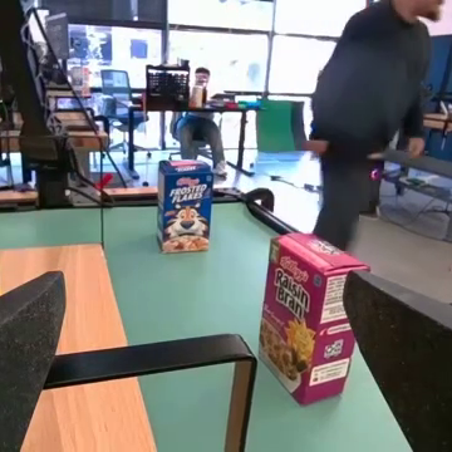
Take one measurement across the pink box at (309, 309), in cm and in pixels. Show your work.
True size: about 13.3 cm
Opposite edges: (295, 399), (321, 240)
Size in the image = sqrt((321 - 295)^2 + (399 - 240)^2) = 161 px
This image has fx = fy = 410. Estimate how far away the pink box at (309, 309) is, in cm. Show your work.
Distance = focal length * true size / size in the image = 410 * 13.3 / 161 = 33.9 cm
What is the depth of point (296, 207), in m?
3.706
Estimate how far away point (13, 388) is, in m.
0.080
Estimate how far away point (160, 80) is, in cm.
399.8
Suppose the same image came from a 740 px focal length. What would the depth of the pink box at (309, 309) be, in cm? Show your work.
Distance = focal length * true size / size in the image = 740 * 13.3 / 161 = 61.1 cm
